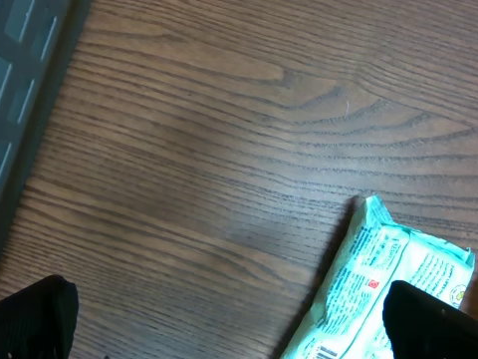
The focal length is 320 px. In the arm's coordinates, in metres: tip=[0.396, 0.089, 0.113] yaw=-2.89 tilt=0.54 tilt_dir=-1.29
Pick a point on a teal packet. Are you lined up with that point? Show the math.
Teal packet: pixel (388, 253)
Going straight down, the gripper lands at: (228, 246)
Error right in the picture ≈ 0.091 m
Error up in the picture ≈ 0.000 m
Picture right, in the arm's axes = (cos(yaw), sin(yaw)) = (cos(-2.89), sin(-2.89)) = (-0.969, -0.249)
Picture up, in the arm's axes = (-sin(yaw), cos(yaw)) = (0.249, -0.969)
Move = error right × picture right + error up × picture up = 0.091 × (-0.969, -0.249) + 0.000 × (0.249, -0.969) = (-0.088, -0.023) m
Goal = tip + move = (0.396, 0.089) + (-0.088, -0.023) = (0.308, 0.066) m
Length of the move = √((-0.088)² + (-0.023)²) = 0.091 m
Lined up (within 0.02 m)? 0.091 ≥ 0.02, so no
